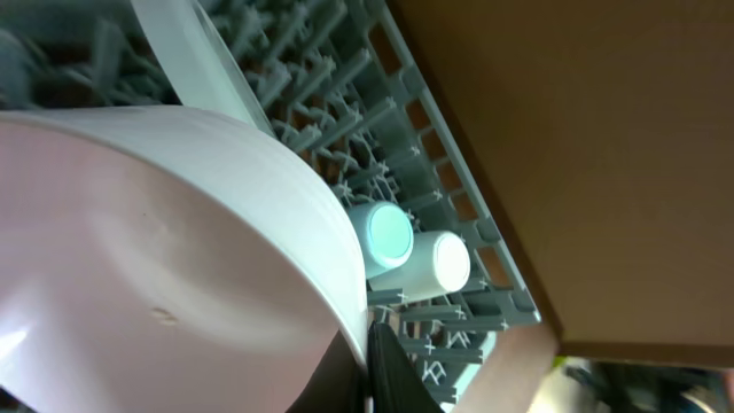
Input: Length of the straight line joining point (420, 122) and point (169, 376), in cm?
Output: About 37.6 centimetres, straight-line.
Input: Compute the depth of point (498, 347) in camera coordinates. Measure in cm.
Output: 53.6 centimetres or so.
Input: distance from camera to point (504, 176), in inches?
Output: 23.5 inches or so.
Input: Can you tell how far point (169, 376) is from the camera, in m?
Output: It's roughly 0.125 metres from the lens.
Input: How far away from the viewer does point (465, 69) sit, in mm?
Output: I'd say 564 millimetres.
